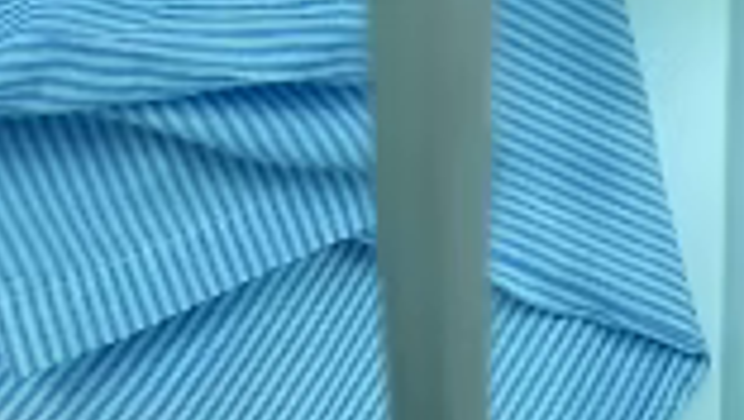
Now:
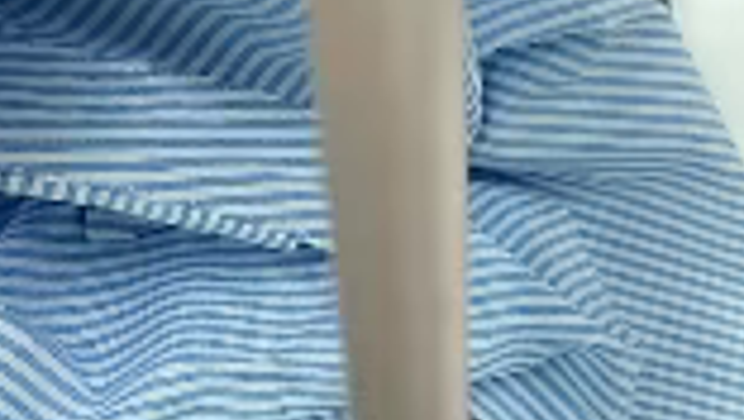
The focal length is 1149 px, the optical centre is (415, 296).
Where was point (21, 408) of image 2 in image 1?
out of view
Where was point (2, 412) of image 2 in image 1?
out of view
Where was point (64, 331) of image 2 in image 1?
out of view
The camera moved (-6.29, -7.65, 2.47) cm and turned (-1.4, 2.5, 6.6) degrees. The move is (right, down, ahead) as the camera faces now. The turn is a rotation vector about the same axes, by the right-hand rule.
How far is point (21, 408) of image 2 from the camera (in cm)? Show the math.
In image 1: out of view, so can't triangulate
Depth ≈ 24.8 cm
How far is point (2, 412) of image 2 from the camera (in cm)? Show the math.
In image 1: out of view, so can't triangulate
Depth ≈ 24.6 cm
